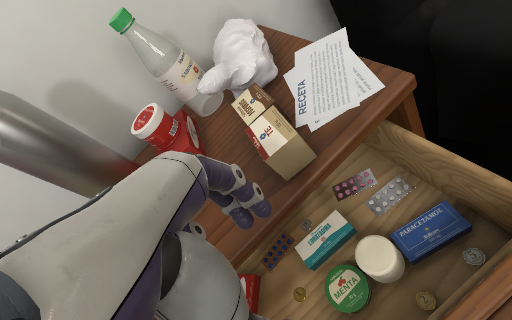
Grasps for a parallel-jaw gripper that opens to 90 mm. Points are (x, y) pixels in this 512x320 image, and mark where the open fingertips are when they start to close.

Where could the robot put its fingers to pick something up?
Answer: [[260, 161], [302, 125]]

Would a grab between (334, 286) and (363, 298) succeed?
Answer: No

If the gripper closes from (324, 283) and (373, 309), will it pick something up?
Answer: Yes

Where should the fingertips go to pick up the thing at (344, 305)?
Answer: [[323, 279], [377, 307]]

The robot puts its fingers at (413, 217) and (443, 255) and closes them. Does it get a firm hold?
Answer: Yes

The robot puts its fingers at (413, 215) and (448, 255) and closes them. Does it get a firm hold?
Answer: Yes

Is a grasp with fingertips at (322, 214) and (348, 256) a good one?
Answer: Yes

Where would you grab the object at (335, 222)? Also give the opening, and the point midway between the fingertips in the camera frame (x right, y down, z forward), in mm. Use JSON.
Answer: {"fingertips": [[315, 223], [341, 259]], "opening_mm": 76, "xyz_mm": [122, 136, 477]}

